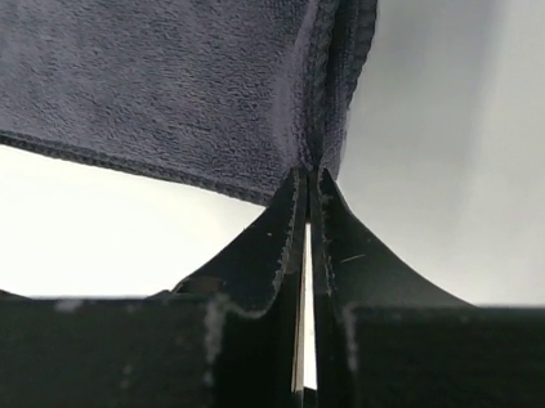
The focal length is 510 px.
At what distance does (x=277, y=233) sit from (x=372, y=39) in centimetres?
8.1

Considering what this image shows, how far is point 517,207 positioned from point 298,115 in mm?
75

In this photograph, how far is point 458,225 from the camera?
0.536 feet

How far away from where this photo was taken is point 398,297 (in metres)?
0.07

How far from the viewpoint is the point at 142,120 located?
7.61 inches

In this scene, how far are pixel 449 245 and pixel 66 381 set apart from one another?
15.2cm

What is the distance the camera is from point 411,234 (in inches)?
6.75

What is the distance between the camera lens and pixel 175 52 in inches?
7.15

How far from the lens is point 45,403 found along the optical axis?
0.03m

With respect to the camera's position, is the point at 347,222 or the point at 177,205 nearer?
the point at 347,222

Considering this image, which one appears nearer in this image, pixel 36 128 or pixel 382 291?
pixel 382 291

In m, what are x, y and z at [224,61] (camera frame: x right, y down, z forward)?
(-0.016, -0.050, 0.175)

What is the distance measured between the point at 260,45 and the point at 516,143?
8.7 cm

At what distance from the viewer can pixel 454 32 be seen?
0.14m

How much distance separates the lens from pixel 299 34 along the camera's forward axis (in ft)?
0.52

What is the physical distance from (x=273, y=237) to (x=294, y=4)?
0.09 m

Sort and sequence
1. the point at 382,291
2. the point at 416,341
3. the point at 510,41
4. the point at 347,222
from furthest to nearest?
the point at 510,41 > the point at 347,222 > the point at 382,291 > the point at 416,341

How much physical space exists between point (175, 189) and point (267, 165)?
48 millimetres

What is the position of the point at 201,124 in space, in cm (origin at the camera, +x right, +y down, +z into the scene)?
(-2.5, -2.9, 18.5)

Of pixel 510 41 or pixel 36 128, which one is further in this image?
pixel 36 128

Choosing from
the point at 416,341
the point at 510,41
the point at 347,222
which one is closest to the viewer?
the point at 416,341

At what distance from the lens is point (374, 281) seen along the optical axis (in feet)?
0.26

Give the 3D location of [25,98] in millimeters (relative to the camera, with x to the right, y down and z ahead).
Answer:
(-99, -43, 208)
